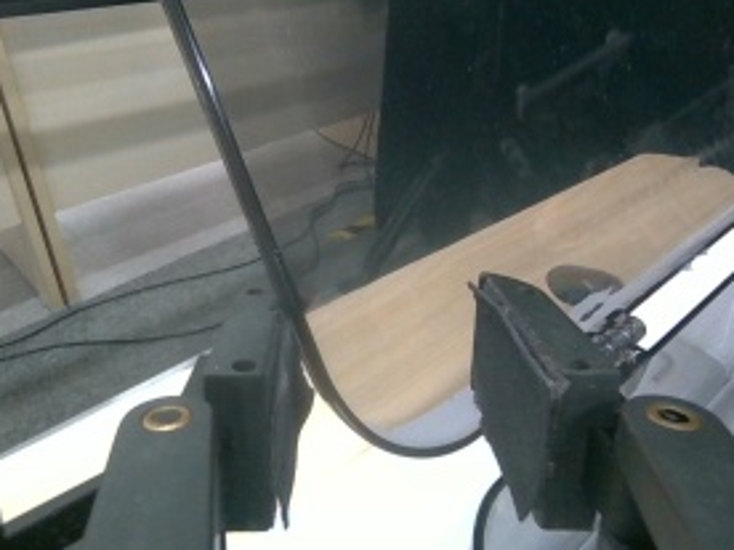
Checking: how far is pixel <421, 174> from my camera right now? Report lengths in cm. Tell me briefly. I'd estimate 13 cm.
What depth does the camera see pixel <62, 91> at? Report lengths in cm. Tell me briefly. The camera is 109 cm from pixel <62, 91>.
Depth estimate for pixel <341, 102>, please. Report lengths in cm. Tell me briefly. The camera is 12 cm from pixel <341, 102>.
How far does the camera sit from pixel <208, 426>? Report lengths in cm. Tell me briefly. Depth: 7 cm.
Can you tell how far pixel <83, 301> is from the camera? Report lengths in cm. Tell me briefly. Depth: 134 cm.
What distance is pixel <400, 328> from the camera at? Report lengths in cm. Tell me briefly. About 12 cm.
